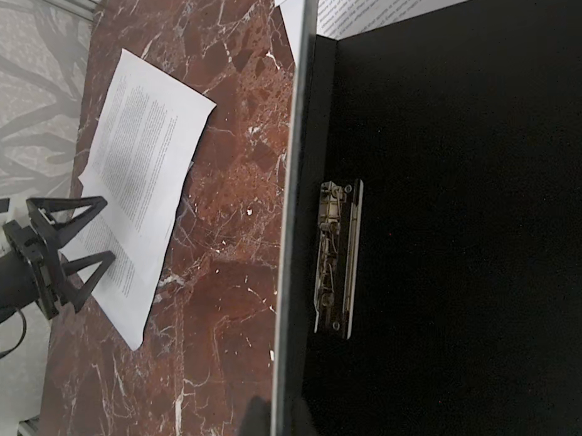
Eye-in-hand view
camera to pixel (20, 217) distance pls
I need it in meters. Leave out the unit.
0.484

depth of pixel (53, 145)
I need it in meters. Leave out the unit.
0.776

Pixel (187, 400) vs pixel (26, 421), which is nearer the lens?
pixel (187, 400)

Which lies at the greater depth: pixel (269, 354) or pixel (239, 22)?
pixel (239, 22)

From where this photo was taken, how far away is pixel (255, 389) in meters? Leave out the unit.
0.344

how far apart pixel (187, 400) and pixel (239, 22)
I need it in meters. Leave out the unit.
0.348

